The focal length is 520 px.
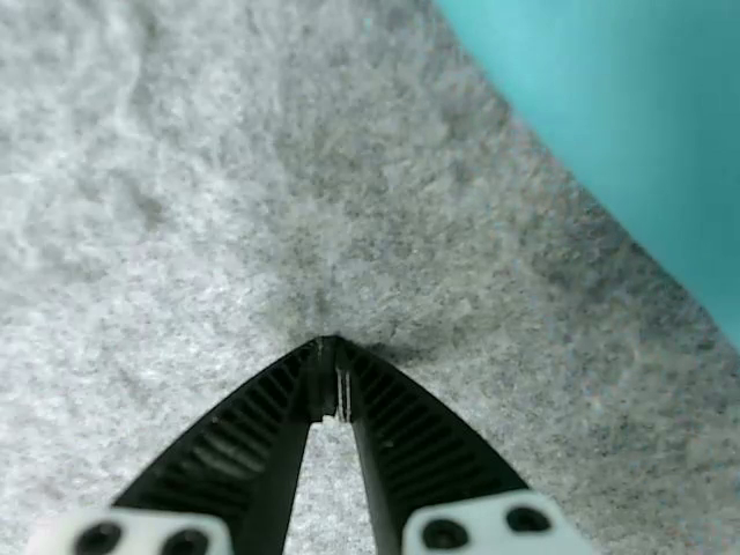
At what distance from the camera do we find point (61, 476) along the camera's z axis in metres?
0.170

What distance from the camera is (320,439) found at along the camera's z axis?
14.7 centimetres

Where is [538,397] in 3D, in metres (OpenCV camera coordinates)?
(0.050, 0.035, 0.145)

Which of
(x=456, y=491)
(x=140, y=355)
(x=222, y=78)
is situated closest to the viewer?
(x=456, y=491)

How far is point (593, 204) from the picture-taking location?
0.117 metres

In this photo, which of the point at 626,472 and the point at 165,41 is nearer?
the point at 165,41

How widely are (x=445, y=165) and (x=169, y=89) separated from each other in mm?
59

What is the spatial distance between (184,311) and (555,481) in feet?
0.386

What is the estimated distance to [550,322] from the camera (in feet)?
0.438

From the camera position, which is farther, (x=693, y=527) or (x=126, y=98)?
(x=693, y=527)

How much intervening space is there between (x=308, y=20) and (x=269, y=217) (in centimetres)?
4.2

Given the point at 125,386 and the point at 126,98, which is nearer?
the point at 126,98

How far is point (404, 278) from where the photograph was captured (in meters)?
0.129

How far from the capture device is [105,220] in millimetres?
119

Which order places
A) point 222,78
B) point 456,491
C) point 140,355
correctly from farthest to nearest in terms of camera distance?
1. point 140,355
2. point 222,78
3. point 456,491

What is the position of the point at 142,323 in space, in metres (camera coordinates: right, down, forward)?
(-0.055, 0.014, 0.135)

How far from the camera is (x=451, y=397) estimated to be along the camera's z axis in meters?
0.147

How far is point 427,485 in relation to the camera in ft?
0.263

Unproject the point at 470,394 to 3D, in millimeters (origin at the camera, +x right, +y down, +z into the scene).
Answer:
(32, 35, 146)

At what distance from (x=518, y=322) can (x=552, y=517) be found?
68mm

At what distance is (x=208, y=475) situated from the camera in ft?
0.272

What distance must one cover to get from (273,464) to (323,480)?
73 mm
